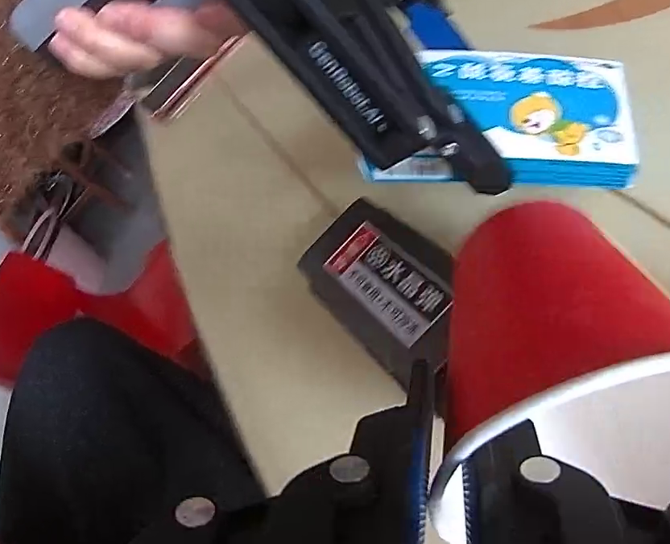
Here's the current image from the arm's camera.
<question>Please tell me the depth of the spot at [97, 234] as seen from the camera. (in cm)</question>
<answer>170</answer>
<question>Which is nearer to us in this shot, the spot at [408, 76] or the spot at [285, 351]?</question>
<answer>spot at [408, 76]</answer>
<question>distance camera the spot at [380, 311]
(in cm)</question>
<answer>20</answer>
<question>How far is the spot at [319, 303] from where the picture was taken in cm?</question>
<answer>26</answer>
